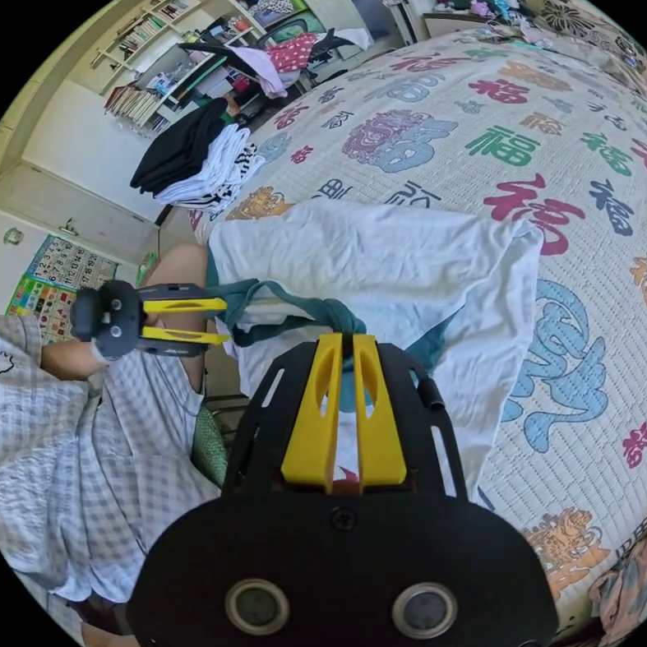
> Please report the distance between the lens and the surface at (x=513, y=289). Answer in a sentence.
The surface at (x=513, y=289) appears at a camera distance of 0.171 metres.
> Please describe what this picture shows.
A person seated beside a bed is using hand-held grippers to handle a garment laid on a patterned bedspread, with folded clothes and bookshelves in the background.
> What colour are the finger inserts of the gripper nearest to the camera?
Yellow.
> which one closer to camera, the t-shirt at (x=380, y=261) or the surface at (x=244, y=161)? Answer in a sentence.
For the t-shirt at (x=380, y=261) versus the surface at (x=244, y=161), closer to the camera is the t-shirt at (x=380, y=261).
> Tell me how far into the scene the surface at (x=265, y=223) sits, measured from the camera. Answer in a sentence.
From the lens, the surface at (x=265, y=223) is about 0.363 metres away.
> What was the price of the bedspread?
The photo cannot show its price.
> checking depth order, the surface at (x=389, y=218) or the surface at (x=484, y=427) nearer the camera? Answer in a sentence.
Of the surface at (x=484, y=427) and the surface at (x=389, y=218), the one nearer the lens is the surface at (x=484, y=427).
